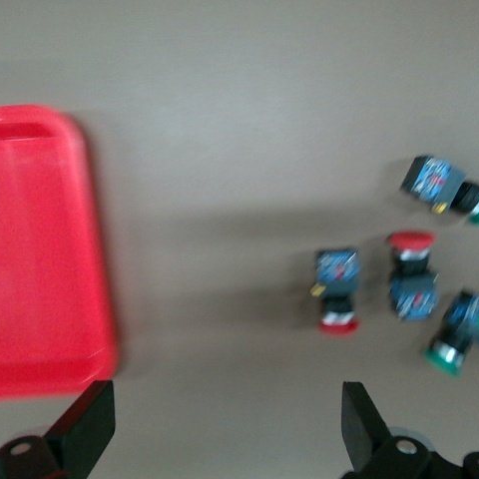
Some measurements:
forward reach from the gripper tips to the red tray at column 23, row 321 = 21.6 centimetres
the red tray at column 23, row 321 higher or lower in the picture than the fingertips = Higher
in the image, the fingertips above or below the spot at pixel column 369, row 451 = Above
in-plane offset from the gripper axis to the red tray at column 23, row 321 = 22.0 centimetres left; 3.5 centimetres down
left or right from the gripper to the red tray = Left
